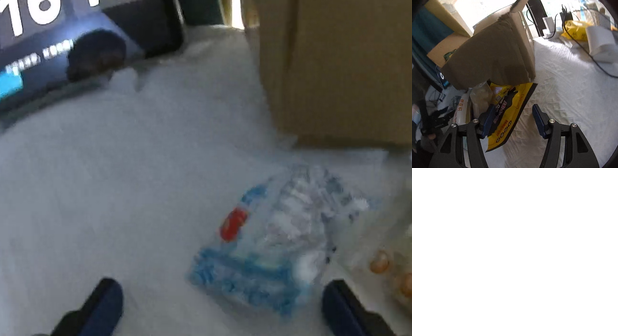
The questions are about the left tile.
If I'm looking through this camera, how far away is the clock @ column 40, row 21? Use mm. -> approximately 193 mm
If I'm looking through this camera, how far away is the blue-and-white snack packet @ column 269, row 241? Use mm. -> approximately 97 mm
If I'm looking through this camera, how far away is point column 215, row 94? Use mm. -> approximately 208 mm
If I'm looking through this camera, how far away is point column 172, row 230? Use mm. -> approximately 134 mm
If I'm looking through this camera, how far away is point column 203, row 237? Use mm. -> approximately 130 mm
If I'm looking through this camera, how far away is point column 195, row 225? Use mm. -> approximately 134 mm
